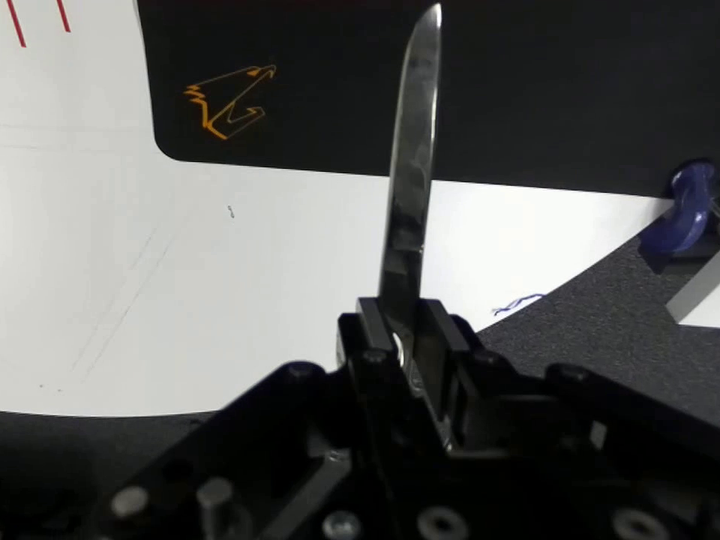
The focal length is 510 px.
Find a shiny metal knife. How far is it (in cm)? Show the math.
Location: (412, 160)
Edges: (390, 178), (430, 182)
Apparent span = √((430 - 390)² + (182 - 178)²) = 40 px
Actual span ≈ 1.2 cm
Depth = focal length × actual span / apparent span = 510 × 1.2 / 40 = 15.3 cm
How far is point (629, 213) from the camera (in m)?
0.426
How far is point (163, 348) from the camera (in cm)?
54.9
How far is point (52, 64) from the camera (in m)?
0.333
